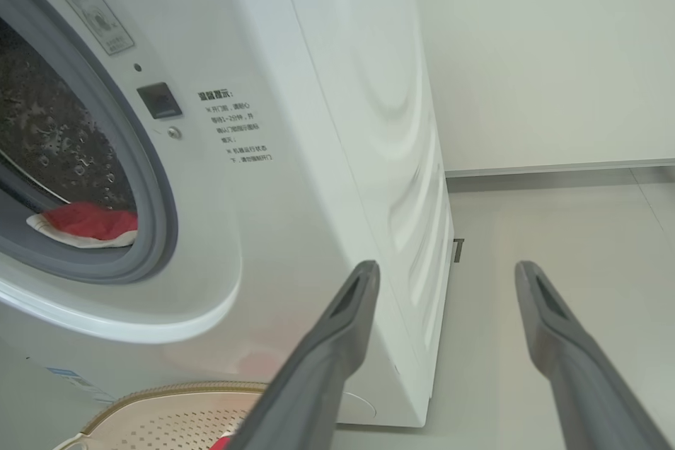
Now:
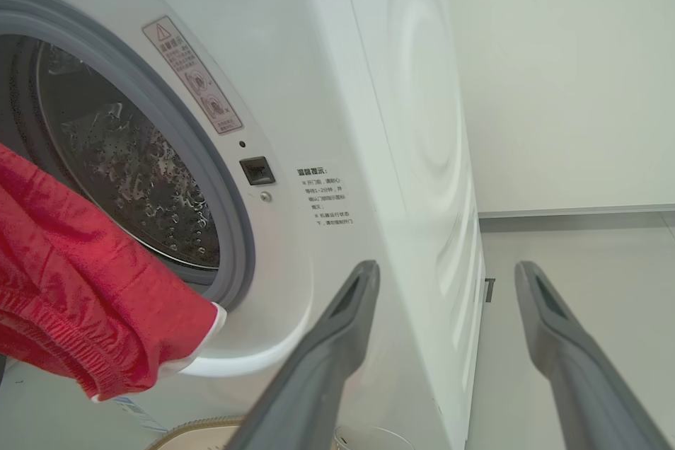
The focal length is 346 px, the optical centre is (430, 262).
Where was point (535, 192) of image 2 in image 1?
[504, 148]
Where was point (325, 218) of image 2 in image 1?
[239, 155]
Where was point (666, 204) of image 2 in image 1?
[636, 160]
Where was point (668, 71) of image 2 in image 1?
[642, 15]
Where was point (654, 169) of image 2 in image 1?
[625, 122]
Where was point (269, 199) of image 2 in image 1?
[178, 135]
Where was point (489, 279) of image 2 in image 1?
[458, 240]
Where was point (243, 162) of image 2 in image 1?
[141, 90]
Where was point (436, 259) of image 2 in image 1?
[387, 210]
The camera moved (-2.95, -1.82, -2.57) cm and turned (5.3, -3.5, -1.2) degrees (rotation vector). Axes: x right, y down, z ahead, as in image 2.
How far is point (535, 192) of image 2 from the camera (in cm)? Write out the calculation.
In image 1: (504, 148)
Lens distortion: small
Corrected for the turn = (504, 148) rotated by (-5.3, 3.5, 1.2) degrees = (526, 183)
Parallax in x = 526 - 535 = -9 px, too small to triangulate
Depth by eye ~ 91.7 cm
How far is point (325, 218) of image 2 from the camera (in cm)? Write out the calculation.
In image 1: (239, 155)
Lens distortion: small
Corrected for the turn = (239, 155) rotated by (-5.3, 3.5, 1.2) degrees = (272, 188)
Parallax in x = 272 - 325 = -53 px
Pixels from centre = 272 - 430 = -158 px
Depth = (focal length * move right - pixels from centre * move ahead) / parallax = (346 * (-2.95) - (-158) * (-2.57)) / (-53) = (-1020.7 - 406.06) / (-53) = -1426.76 / (-53) = 26.9 cm
